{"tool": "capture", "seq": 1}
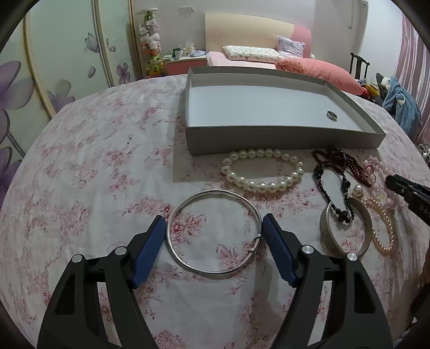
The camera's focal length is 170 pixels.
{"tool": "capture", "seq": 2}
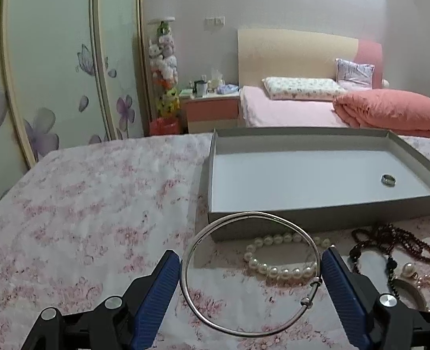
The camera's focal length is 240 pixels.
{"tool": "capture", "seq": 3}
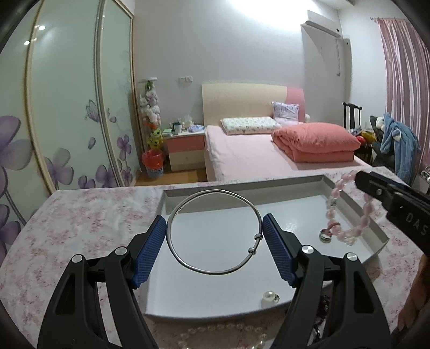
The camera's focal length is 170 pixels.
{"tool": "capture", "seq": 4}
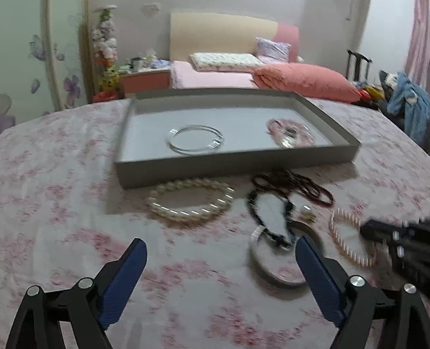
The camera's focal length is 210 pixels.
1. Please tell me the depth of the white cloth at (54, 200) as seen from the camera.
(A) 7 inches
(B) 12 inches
(A) 7 inches
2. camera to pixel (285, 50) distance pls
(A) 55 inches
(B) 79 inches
(B) 79 inches
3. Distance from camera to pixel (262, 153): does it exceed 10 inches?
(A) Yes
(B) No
(B) No
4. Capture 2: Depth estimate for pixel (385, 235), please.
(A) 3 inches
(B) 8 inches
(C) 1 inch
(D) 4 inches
(B) 8 inches
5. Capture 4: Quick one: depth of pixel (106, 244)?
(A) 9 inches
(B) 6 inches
(B) 6 inches
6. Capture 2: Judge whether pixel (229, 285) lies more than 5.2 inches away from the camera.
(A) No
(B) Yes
(B) Yes
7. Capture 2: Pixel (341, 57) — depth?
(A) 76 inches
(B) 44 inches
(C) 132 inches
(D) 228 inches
(A) 76 inches
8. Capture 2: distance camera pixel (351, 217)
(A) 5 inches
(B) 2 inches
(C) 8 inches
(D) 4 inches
(C) 8 inches
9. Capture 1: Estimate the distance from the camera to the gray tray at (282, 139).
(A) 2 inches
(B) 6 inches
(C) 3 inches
(B) 6 inches
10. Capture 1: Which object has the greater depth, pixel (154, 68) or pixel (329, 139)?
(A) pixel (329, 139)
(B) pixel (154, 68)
(B) pixel (154, 68)
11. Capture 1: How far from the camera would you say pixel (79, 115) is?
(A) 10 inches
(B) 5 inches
(A) 10 inches
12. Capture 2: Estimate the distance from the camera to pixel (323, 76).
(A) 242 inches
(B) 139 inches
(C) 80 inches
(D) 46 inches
(C) 80 inches
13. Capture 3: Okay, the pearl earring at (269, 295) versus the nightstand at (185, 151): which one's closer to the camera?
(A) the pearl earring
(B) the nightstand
(A) the pearl earring
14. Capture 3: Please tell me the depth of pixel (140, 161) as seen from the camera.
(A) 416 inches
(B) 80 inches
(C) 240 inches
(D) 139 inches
(B) 80 inches
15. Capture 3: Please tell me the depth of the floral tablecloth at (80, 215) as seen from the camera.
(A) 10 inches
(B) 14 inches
(A) 10 inches
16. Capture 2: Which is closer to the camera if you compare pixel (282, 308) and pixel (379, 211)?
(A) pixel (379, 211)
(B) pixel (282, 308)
(B) pixel (282, 308)
